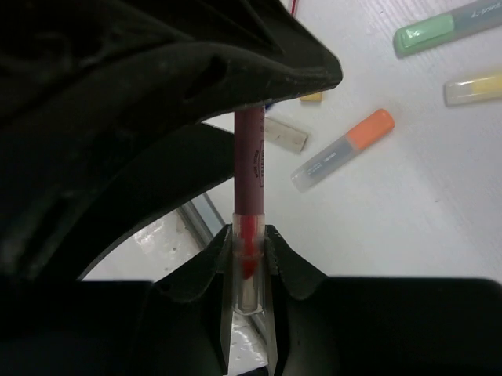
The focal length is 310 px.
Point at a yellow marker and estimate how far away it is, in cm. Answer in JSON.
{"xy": [483, 86], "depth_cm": 26.8}
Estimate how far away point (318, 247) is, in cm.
35.8
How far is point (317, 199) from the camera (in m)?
0.35
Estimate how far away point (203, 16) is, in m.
0.07
